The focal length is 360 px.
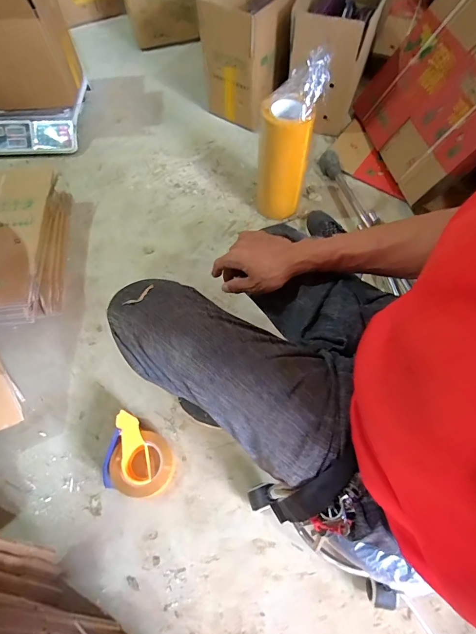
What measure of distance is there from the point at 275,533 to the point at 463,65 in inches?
49.71

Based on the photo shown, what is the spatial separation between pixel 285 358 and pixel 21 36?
1.311 metres

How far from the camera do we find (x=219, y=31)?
1.116m

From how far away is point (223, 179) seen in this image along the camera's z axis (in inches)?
47.16

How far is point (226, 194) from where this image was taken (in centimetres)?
116.5

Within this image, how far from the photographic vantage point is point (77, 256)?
42.24 inches

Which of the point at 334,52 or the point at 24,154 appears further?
the point at 24,154

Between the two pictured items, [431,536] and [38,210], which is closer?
[431,536]

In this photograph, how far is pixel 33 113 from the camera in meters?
1.226

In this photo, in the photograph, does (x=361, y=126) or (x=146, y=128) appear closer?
(x=361, y=126)

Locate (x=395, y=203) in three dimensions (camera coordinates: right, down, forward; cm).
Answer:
(48.6, -34.9, 112.1)

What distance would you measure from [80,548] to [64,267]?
0.703 m

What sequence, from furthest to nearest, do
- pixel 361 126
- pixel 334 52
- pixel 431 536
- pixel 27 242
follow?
pixel 361 126, pixel 334 52, pixel 27 242, pixel 431 536

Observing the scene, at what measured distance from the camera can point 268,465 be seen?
0.432m

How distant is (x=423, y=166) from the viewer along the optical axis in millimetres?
1038

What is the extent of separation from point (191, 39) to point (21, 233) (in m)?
1.293

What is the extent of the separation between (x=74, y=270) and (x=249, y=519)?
2.655 ft

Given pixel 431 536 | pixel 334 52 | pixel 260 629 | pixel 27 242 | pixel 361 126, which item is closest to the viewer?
pixel 431 536

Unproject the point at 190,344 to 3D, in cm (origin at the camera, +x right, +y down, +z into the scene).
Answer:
(-5.2, 3.0, 39.6)

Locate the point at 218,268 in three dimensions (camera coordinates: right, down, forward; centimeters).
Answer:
(-3.2, -7.9, 59.0)

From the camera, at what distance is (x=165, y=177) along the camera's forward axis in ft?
3.958

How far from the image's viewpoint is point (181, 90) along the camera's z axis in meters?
1.447

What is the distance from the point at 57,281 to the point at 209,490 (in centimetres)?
67.5
